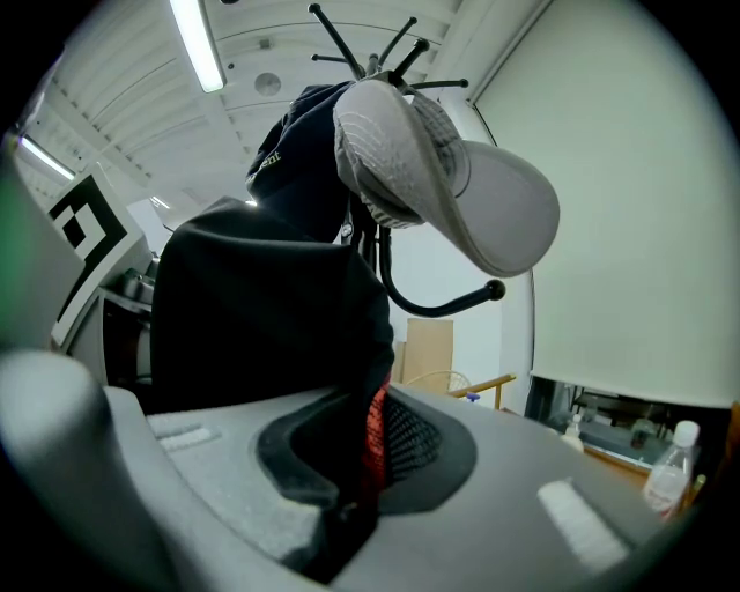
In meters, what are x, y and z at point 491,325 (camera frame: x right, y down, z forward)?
(0.544, 0.138, 0.689)

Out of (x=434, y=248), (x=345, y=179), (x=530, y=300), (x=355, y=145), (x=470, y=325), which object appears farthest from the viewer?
(x=434, y=248)

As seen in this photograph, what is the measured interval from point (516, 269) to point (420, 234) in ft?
5.109

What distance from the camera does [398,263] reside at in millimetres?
1955

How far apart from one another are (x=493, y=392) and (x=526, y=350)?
25.3 centimetres

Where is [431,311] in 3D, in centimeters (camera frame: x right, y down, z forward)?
(5.6, 1.5, 15.5)

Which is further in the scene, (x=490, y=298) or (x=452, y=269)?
(x=452, y=269)

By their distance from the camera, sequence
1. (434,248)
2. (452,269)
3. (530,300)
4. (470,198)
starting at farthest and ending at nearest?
(434,248) → (452,269) → (530,300) → (470,198)

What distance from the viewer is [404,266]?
5.872 ft

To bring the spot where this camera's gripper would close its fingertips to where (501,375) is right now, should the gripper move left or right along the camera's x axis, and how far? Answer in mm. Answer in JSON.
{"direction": "right", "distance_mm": 557}

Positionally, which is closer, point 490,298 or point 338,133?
point 338,133

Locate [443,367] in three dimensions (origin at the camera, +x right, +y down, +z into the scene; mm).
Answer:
(447, 448, 990)

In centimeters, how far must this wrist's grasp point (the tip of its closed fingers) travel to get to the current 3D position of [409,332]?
148.5

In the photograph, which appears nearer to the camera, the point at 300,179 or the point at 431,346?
the point at 300,179

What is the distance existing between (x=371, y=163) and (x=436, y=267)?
1.237 meters

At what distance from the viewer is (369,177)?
0.102m

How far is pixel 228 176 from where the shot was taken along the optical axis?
5.488 ft

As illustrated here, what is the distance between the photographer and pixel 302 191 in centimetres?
14.3

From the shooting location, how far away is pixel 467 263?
900 millimetres

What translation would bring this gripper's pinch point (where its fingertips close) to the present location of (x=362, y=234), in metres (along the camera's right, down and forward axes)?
(-0.001, -0.109, 0.050)

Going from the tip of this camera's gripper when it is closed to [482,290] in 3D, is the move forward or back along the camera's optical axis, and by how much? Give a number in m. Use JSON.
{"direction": "forward", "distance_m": 0.045}

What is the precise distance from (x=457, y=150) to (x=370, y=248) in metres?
0.132

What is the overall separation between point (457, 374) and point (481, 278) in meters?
0.525

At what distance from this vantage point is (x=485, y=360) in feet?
2.281

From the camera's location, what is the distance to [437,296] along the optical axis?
117.7 cm

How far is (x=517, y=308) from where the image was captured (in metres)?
0.638

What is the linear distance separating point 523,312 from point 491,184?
81.5 centimetres
